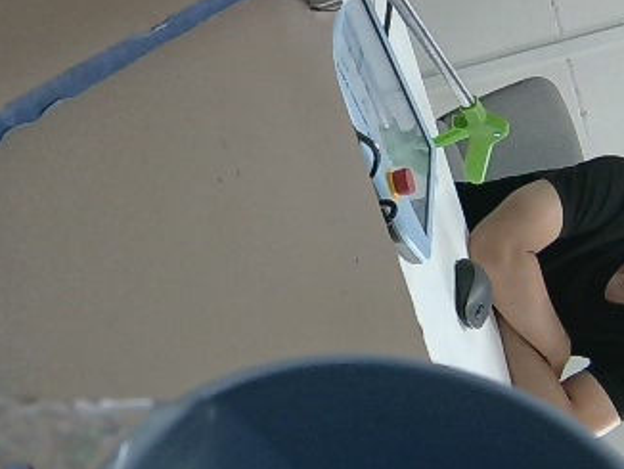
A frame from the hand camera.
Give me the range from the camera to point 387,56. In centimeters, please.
That's 103.9 cm.

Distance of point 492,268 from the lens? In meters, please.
I'd estimate 1.347 m.

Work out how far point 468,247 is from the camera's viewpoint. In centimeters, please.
Approximately 136.5 cm.

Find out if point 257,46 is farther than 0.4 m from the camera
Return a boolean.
True

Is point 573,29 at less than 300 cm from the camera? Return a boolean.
True

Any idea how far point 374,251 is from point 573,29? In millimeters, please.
Estimated: 2005 mm.

